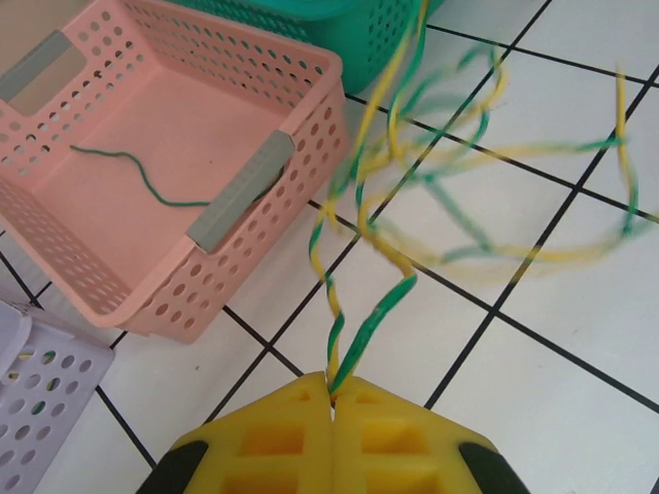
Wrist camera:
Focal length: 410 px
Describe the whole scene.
A yellow gripper reaches over a white tiled floor with dark grout lines, with tangled green and yellow strings at its tips. A pink basket with grey handles sits to the left with a green string inside it. Parts of a teal basket and a pale purple basket are visible at the edges.

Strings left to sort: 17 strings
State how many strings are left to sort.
17 strings

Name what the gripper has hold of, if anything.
Green and yellow strings

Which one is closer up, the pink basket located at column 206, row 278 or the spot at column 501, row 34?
pink basket located at column 206, row 278

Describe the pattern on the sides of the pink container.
Its sides are covered in rows of small round and oval holes.

